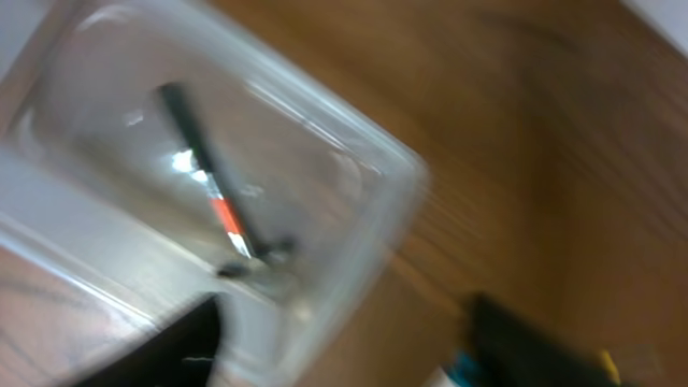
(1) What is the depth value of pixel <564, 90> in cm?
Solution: 33.4cm
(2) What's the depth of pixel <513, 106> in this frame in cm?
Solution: 33.1cm
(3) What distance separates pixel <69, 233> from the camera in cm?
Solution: 30.4cm
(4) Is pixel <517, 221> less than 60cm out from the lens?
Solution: Yes
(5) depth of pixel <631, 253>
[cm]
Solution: 35.2cm
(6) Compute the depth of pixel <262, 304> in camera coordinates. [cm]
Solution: 32.4cm
